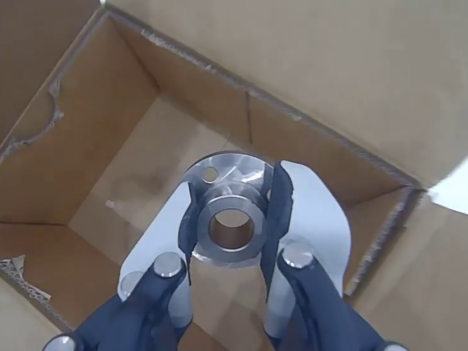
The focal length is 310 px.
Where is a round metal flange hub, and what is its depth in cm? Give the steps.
Position in the image: (228, 183)
Edges: (217, 264), (230, 152)
Size in the image = sqrt((230 - 217)**2 + (264 - 152)**2) = 113 px
Physical size ~ 5.0 cm
Distance from the camera = focal length * physical size / size in the image = 310 * 5.0 / 113 = 13.7 cm
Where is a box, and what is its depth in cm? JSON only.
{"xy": [274, 16], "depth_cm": 18.8}
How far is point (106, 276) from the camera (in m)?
0.341
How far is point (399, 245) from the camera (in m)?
0.204
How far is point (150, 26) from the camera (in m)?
0.236
